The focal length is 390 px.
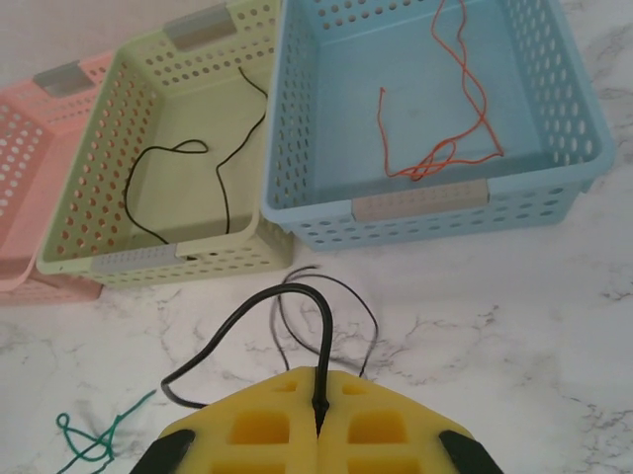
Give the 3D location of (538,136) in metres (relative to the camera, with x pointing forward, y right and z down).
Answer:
(0.306, 0.175, -0.082)

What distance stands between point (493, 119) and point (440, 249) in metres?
0.126

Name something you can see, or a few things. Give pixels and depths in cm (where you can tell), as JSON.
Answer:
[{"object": "blue basket", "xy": [415, 205], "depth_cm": 23.2}, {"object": "orange strand", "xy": [433, 164]}]

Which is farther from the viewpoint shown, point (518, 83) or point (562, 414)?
point (518, 83)

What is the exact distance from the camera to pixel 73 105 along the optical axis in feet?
1.710

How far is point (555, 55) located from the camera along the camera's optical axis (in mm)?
262

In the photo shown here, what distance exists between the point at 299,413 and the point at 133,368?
1.099 ft

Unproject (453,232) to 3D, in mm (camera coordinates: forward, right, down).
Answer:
(293, 103, -6)

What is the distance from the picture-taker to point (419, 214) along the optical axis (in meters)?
0.239

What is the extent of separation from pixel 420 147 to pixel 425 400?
0.207m

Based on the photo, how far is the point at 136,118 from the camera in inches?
17.93

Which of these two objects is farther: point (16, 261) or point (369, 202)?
point (16, 261)

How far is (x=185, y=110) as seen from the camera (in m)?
0.482

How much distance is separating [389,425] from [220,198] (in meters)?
0.354

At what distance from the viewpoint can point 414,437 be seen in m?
0.062

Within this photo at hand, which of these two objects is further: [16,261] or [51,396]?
[16,261]

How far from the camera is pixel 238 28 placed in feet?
1.399

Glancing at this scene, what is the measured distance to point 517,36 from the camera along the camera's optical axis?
335mm
